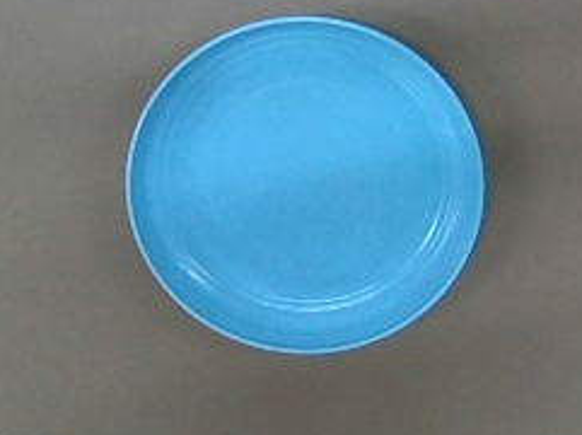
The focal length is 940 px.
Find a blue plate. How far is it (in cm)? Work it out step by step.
Position in the image: (305, 177)
Edge pixels: (126, 184), (484, 184)
Size in pixels = 484 − 126 = 358 px
True size ≈ 19.8 cm
Depth = focal length × true size ÷ size in pixels = 940 × 19.8 ÷ 358 = 52.0 cm
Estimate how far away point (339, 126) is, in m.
0.529
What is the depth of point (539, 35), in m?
0.526
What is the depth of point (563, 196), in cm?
55.2
